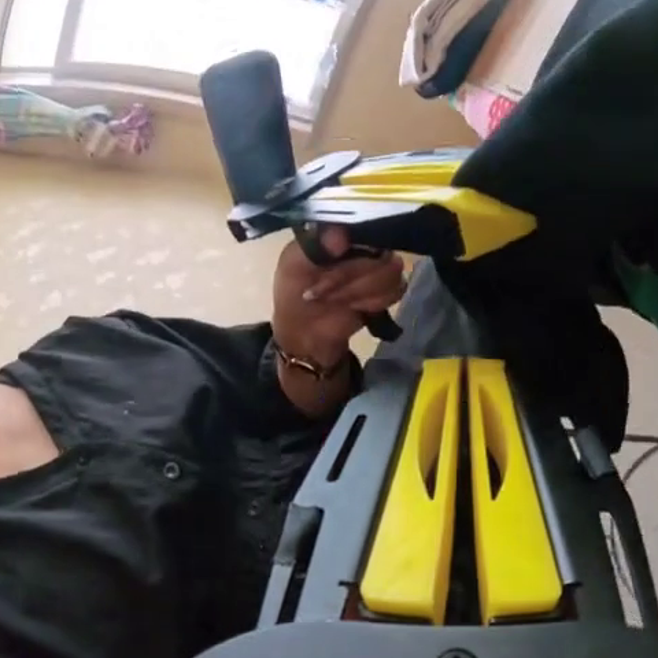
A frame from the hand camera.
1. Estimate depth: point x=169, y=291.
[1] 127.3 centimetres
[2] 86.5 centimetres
[1]
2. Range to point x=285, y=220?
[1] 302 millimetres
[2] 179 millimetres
[2]
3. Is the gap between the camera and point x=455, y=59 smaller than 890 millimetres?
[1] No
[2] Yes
[2]
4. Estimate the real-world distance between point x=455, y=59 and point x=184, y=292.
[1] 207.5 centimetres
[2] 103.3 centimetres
[2]
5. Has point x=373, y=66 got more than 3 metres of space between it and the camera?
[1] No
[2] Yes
[1]
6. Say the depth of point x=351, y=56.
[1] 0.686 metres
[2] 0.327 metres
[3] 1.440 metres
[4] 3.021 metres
[3]
